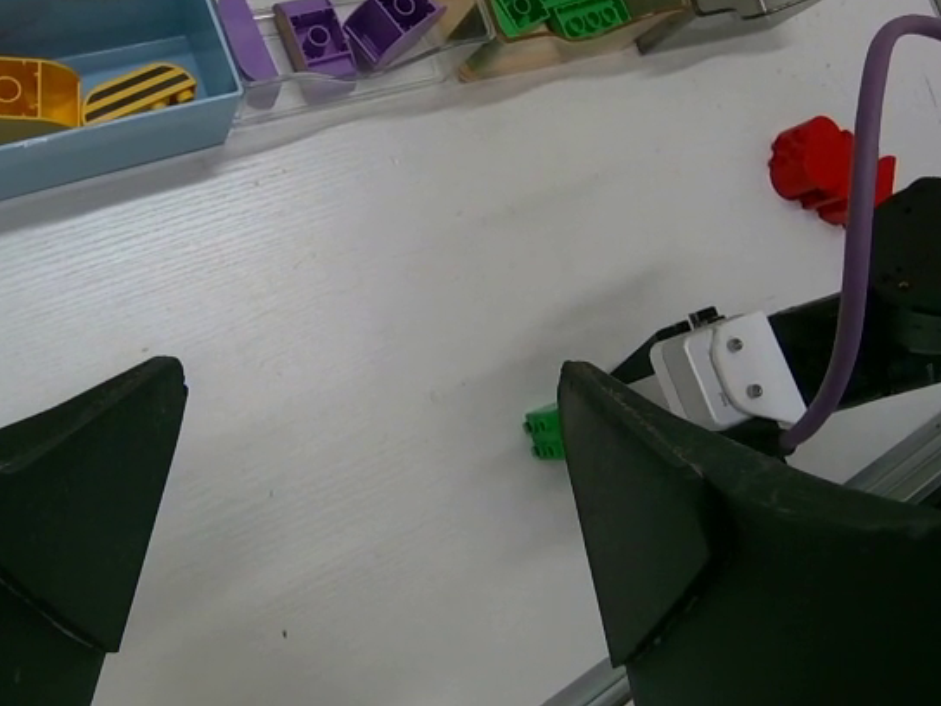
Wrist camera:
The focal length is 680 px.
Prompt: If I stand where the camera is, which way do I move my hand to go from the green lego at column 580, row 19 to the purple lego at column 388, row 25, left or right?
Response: Left.

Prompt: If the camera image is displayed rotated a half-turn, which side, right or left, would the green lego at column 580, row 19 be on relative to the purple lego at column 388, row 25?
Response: Left.

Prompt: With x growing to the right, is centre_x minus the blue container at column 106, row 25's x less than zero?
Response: No.

